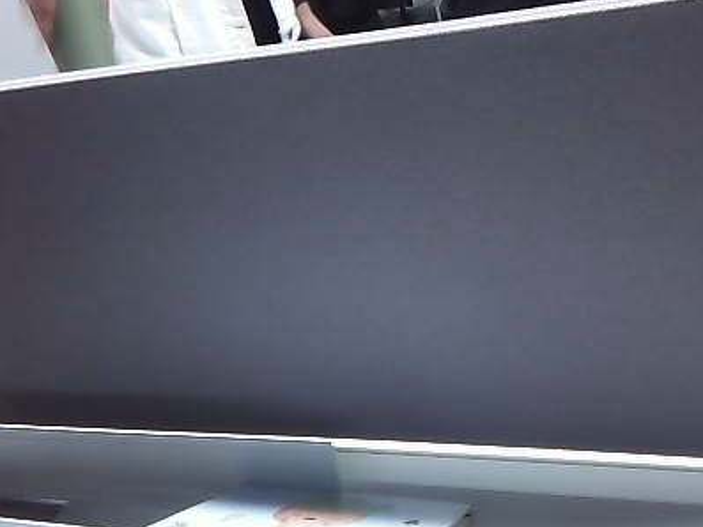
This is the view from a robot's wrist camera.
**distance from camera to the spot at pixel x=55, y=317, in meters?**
0.697 meters

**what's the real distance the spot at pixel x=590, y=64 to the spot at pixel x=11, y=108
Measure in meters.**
0.397 meters

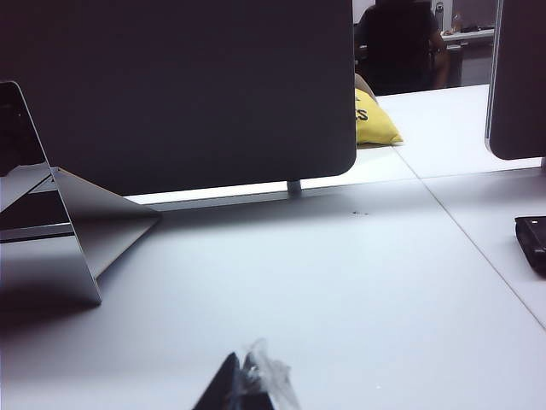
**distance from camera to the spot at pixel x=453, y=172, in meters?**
0.644 meters

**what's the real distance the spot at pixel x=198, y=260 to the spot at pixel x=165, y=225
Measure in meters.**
0.131 meters

